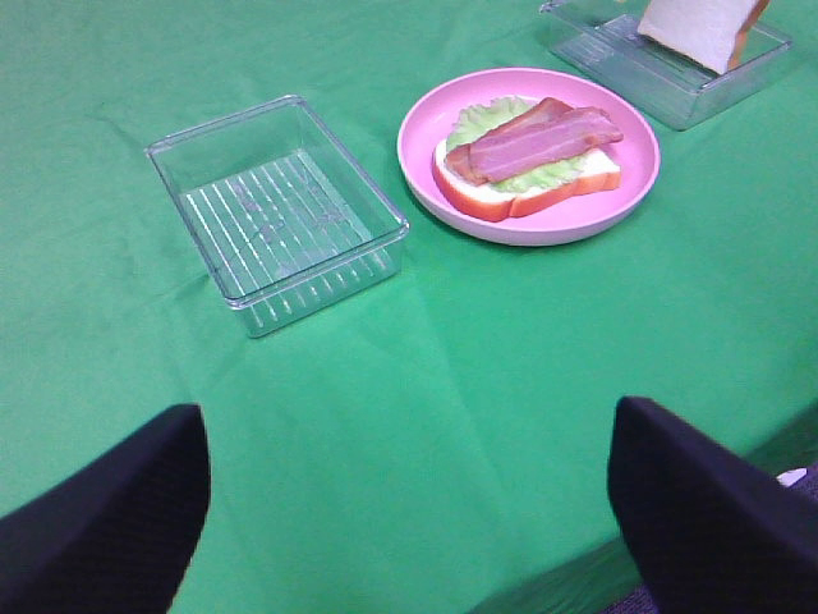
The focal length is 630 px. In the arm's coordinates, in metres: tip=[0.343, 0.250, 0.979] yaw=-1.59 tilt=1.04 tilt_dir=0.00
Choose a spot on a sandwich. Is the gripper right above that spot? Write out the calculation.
Sandwich: at (515, 156)
Going straight down, the gripper lands: below the picture
Offset right in the picture ≈ 0.086 m
Offset up in the picture ≈ 0.341 m
Picture right, in the arm's axes = (cos(yaw), sin(yaw)) = (cos(-1.59), sin(-1.59)) = (-0.019, -1.000)
Picture up, in the arm's axes = (-sin(yaw), cos(yaw)) = (1.000, -0.019)
Move = offset right × picture right + offset up × picture up = 0.086 × (-0.019, -1.000) + 0.341 × (1.000, -0.019) = (0.339, -0.092) m
Goal = tip + move = (0.343, 0.250) + (0.339, -0.092) = (0.682, 0.158) m
Distance to move = √(0.339² + (-0.092)²) = 0.351 m
Lined up (within 0.02 m)? 0.351 ≥ 0.02, so no
